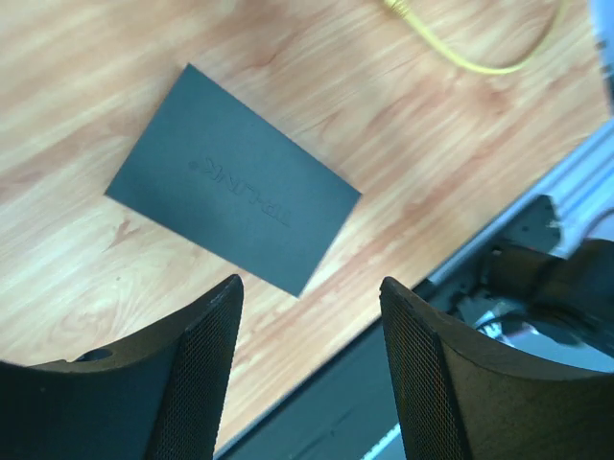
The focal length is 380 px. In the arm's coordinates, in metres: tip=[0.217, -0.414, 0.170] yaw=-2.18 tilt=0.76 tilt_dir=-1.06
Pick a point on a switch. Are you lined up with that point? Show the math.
Switch: at (233, 218)
Spot straight below the gripper: (240, 227)
Error right in the image ≈ -0.004 m
Error up in the image ≈ 0.008 m
Image right, in the arm's axes = (cos(yaw), sin(yaw)) = (cos(-2.18), sin(-2.18)) = (-0.572, -0.820)
Image up, in the arm's axes = (-sin(yaw), cos(yaw)) = (0.820, -0.572)
Move = error right * image right + error up * image up = -0.004 * (-0.572, -0.820) + 0.008 * (0.820, -0.572) = (0.009, -0.001) m
Goal = tip + move = (0.217, -0.414) + (0.009, -0.001) = (0.226, -0.415) m
Length of the move = sqrt(0.009^2 + (-0.001)^2) = 0.009 m
Lined up (within 0.02 m)? 0.009 < 0.02, so yes
